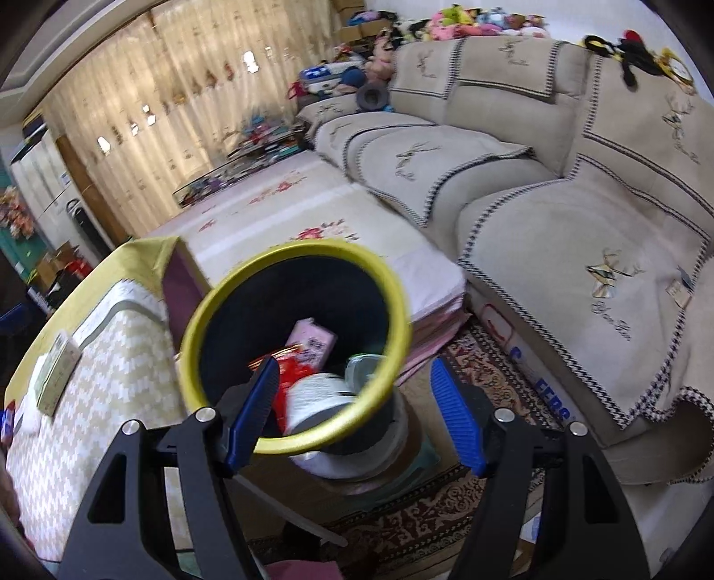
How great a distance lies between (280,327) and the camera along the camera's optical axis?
14.62 inches

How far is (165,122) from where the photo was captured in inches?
72.22

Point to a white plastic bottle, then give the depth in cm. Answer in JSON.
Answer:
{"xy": [317, 396], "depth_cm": 25.6}

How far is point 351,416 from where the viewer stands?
18.1cm

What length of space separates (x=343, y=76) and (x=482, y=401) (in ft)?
7.687

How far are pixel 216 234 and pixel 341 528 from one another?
5.369ft

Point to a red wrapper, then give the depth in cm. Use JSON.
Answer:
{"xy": [290, 370], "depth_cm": 34.9}

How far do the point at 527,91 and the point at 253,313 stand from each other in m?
1.320

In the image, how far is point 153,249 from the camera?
415mm

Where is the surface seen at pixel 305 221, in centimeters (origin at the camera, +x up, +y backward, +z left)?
(35.6, -133.8, 24.9)

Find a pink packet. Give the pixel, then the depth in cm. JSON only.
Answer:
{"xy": [312, 341], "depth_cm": 36.7}

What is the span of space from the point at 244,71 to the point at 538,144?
2583 millimetres

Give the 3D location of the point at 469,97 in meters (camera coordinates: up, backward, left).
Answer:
(1.009, -1.056, -0.594)

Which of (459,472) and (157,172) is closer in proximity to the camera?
(459,472)

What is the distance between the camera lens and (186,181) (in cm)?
230.9

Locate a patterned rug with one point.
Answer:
[482, 383]

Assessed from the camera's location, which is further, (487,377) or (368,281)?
(487,377)

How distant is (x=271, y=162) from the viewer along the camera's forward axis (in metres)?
2.180

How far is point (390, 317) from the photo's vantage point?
239 millimetres

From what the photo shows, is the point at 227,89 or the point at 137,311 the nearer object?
the point at 137,311

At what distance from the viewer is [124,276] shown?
30.5 cm
